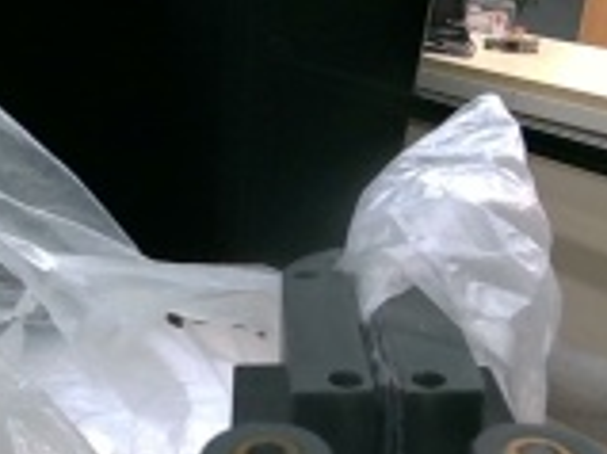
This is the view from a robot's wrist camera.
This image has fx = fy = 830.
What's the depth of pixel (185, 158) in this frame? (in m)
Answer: 1.7
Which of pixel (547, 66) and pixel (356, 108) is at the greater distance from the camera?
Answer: pixel (547, 66)
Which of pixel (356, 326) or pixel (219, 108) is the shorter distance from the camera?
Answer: pixel (356, 326)
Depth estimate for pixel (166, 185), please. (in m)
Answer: 1.7
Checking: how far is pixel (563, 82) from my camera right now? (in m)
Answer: 1.7
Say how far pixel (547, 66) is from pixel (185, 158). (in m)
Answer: 0.8
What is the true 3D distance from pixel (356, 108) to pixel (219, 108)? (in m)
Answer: 0.3
